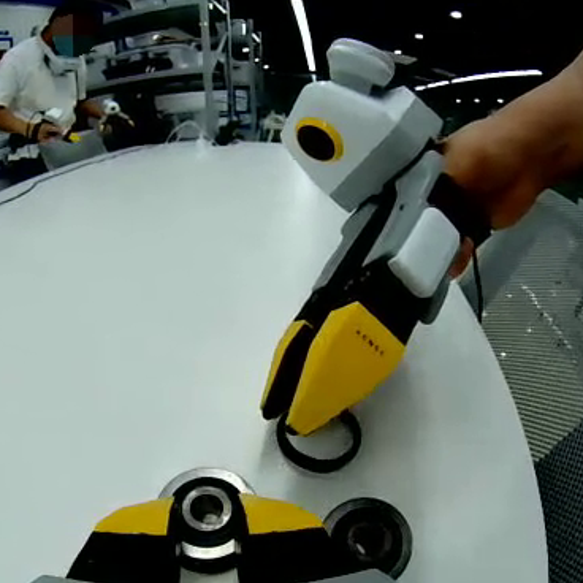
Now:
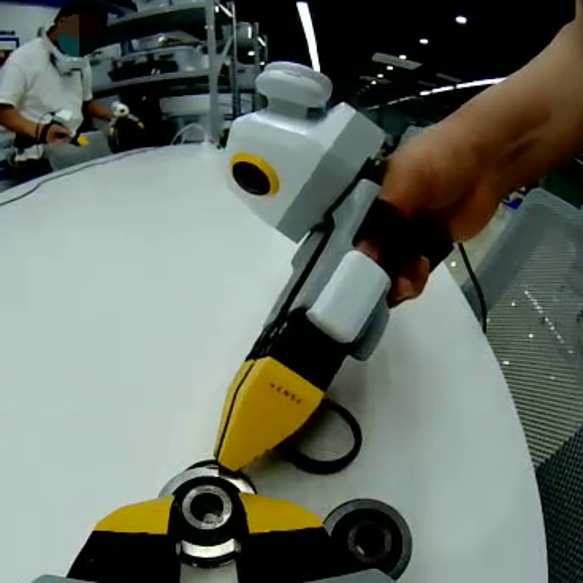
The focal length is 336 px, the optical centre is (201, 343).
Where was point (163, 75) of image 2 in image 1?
[158, 72]
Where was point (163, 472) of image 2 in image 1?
[164, 473]
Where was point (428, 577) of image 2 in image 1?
[428, 576]
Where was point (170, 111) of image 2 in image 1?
[165, 109]
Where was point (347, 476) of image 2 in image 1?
[347, 474]
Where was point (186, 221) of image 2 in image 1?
[183, 218]
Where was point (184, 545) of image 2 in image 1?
[184, 547]
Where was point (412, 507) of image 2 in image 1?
[412, 505]
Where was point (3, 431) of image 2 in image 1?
[2, 433]
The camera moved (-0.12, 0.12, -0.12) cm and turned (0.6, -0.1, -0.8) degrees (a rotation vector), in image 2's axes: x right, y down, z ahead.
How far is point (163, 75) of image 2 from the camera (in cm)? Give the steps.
Same point in image 1: (158, 72)
Lens distortion: too large to triangulate
Depth ≈ 167.8 cm
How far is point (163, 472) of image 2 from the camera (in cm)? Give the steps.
Same point in image 1: (164, 473)
Lens distortion: too large to triangulate
Depth ≈ 15.4 cm
